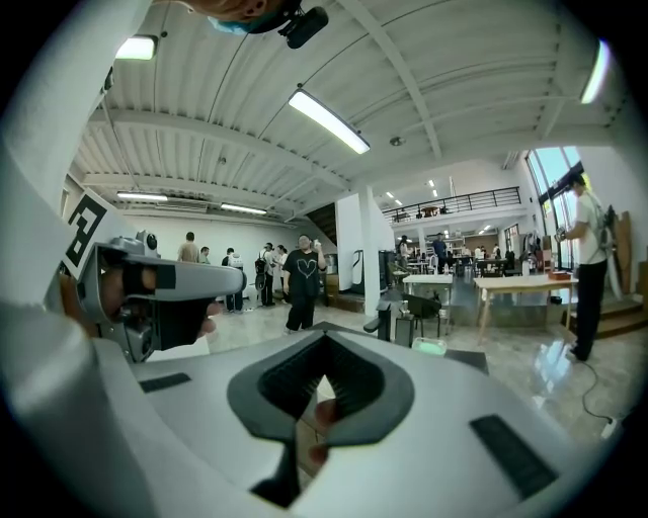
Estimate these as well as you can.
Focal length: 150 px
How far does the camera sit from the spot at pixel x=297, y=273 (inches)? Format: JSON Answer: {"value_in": 73.3}
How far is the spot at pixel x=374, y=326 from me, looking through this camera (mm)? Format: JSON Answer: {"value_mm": 487}
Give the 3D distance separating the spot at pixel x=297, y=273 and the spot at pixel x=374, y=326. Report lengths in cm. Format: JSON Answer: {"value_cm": 147.1}
